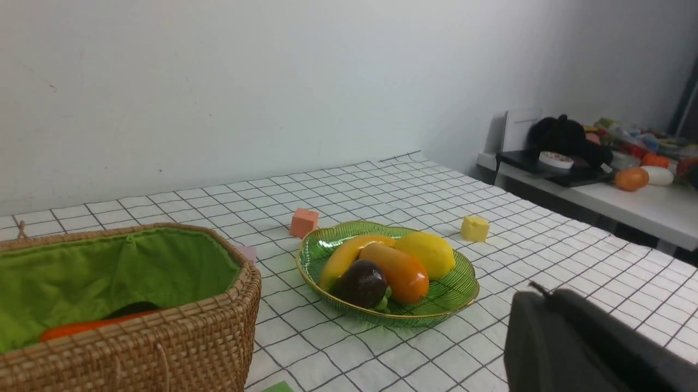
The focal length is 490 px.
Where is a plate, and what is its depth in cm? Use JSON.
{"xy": [454, 290], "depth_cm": 67.9}
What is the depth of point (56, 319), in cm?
45.8
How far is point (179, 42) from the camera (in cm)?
81.7
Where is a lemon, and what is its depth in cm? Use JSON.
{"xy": [422, 245], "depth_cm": 69.5}
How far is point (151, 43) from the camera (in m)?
0.787
